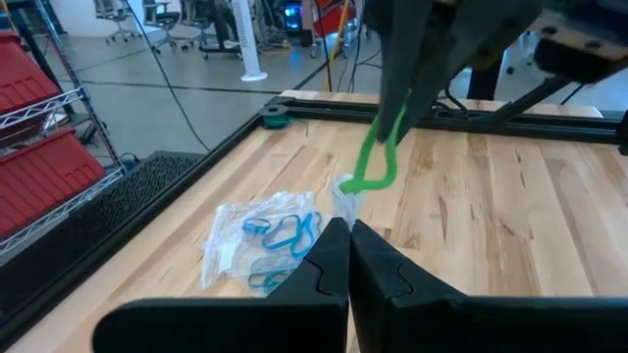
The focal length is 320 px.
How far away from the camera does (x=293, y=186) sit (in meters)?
0.545

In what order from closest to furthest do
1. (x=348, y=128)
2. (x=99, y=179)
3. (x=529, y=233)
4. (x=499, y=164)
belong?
(x=529, y=233), (x=499, y=164), (x=348, y=128), (x=99, y=179)

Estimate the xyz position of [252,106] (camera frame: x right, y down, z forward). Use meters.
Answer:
(-0.569, -0.651, 2.827)

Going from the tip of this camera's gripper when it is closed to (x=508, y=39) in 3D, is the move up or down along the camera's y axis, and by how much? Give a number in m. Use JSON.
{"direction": "up", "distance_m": 0.082}

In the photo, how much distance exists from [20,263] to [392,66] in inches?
33.42

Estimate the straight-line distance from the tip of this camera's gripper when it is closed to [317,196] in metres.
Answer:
0.409

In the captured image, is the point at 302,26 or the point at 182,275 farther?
the point at 302,26

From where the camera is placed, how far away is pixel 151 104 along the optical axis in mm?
3086

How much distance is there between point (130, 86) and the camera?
11.916 ft

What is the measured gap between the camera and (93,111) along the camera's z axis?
1146 mm

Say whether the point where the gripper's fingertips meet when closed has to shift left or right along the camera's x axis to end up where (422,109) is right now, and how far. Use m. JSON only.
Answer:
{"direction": "right", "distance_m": 0.036}

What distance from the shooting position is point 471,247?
404 mm

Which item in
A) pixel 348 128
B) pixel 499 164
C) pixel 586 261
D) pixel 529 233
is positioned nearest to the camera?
pixel 586 261

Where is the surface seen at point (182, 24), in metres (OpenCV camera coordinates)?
(-1.784, -2.061, 4.177)

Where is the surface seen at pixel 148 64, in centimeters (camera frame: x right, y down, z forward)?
(-228.3, -156.8, 428.5)

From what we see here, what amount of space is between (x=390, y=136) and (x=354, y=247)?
7.0 cm

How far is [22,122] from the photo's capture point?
1050 mm

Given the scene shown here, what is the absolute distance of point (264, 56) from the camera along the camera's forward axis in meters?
4.242

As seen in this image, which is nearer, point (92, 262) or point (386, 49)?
point (386, 49)

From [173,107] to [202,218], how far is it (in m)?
2.829

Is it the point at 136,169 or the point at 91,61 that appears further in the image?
the point at 91,61

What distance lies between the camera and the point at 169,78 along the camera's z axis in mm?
3726

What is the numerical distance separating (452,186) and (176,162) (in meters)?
0.777

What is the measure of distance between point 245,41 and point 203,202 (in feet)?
10.402

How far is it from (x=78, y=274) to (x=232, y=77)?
3478 mm

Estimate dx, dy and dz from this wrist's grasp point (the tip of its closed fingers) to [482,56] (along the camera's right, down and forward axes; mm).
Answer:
(72, -80, 47)

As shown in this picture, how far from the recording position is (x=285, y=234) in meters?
0.443
